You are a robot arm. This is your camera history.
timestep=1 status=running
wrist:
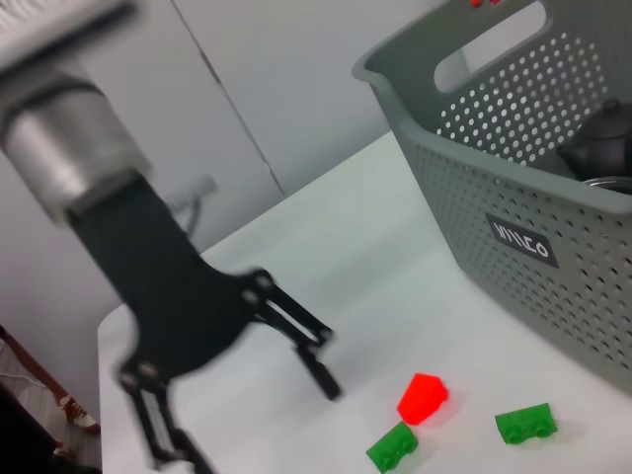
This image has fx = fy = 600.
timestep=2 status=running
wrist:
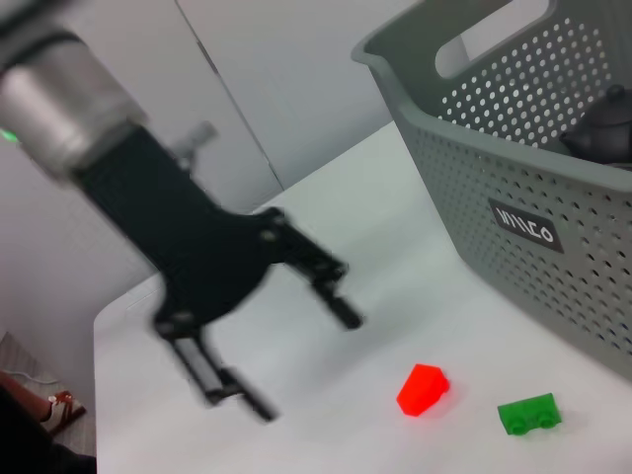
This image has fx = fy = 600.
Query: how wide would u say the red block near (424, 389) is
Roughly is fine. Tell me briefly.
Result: Close to 1 inch.
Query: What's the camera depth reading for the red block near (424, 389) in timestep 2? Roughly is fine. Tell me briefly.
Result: 15 inches, roughly.
